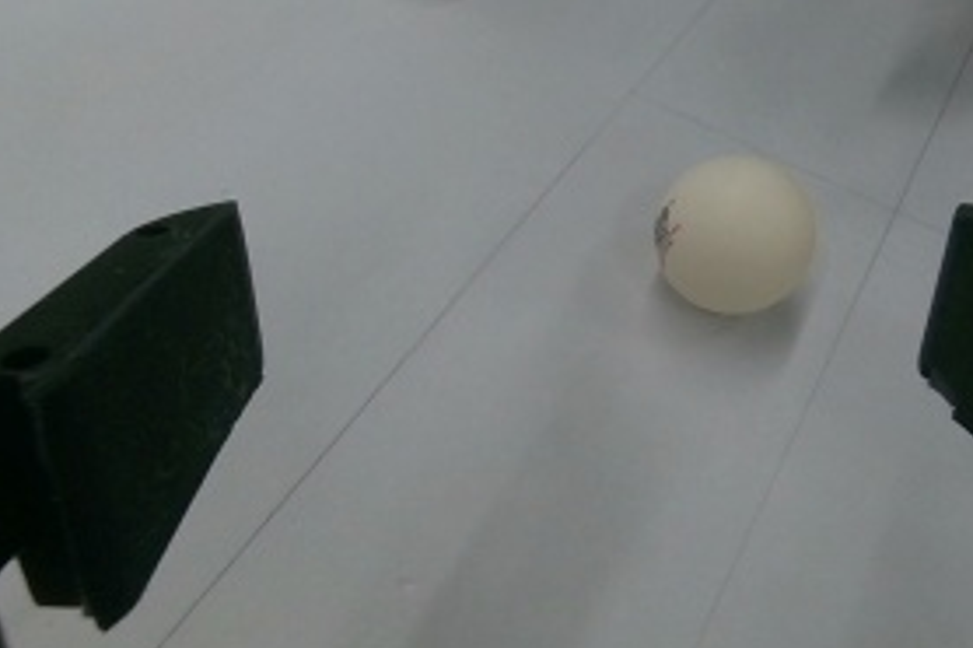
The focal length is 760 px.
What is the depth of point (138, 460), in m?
0.073
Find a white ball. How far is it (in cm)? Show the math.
Location: (736, 222)
Edge pixels: (656, 236), (813, 236)
Apparent size = 813 - 656 = 157 px
True size ≈ 3.8 cm
Depth = focal length * true size / apparent size = 760 * 3.8 / 157 = 18.4 cm
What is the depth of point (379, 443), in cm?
17.6
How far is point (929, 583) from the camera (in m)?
0.166
